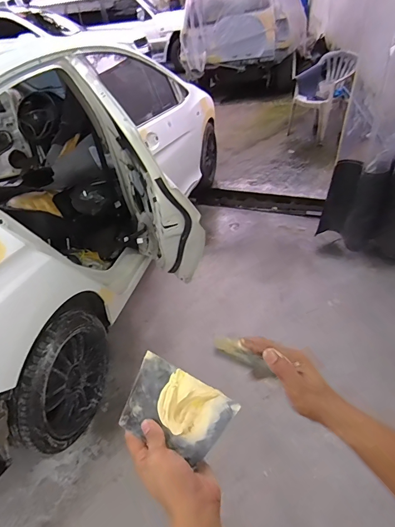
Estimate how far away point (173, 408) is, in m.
0.449
